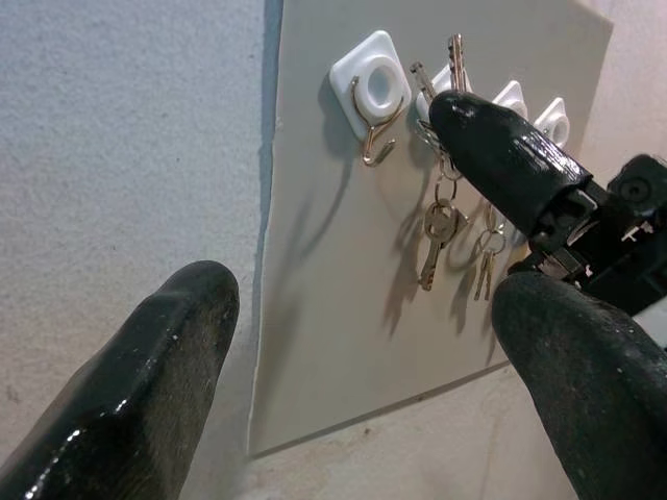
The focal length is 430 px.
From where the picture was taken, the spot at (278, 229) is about 0.190 meters away.
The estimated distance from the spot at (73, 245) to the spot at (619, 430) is 0.161 meters.
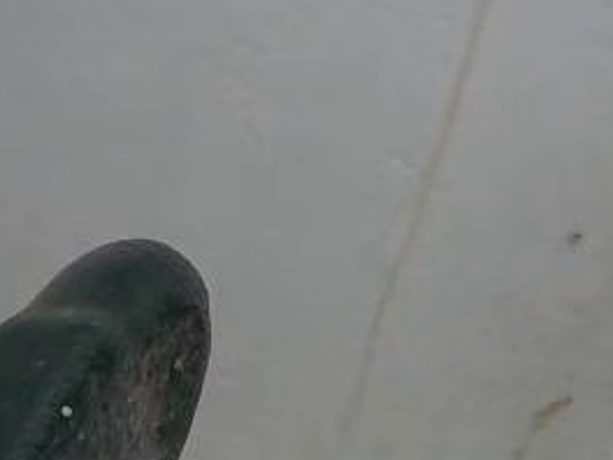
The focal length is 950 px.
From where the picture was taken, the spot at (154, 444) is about 0.089 meters away.
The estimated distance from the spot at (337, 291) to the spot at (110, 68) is 0.260 meters.
